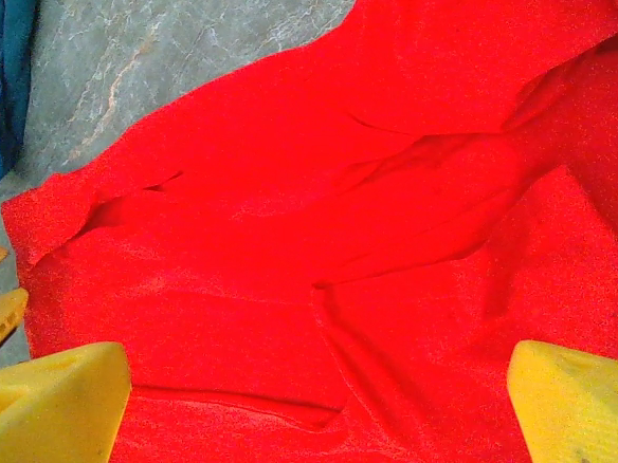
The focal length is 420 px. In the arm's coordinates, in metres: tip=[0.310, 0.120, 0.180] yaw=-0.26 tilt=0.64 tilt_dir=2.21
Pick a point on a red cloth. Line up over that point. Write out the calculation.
Red cloth: pixel (320, 248)
Where the gripper would land: (459, 252)
Error right in the picture ~ -0.083 m
Error up in the picture ~ -0.003 m
Picture right, in the arm's axes = (cos(yaw), sin(yaw)) = (cos(-0.26), sin(-0.26)) = (0.966, -0.257)
Picture up, in the arm's axes = (-sin(yaw), cos(yaw)) = (0.257, 0.966)
Move = error right * picture right + error up * picture up = -0.083 * (0.966, -0.257) + (-0.003) * (0.257, 0.966) = (-0.081, 0.018) m
Goal = tip + move = (0.310, 0.120) + (-0.081, 0.018) = (0.229, 0.138) m
Length of the move = sqrt((-0.081)**2 + 0.018**2) = 0.083 m
Lined up before moving (within 0.02 m)? 0.083 >= 0.02, so no
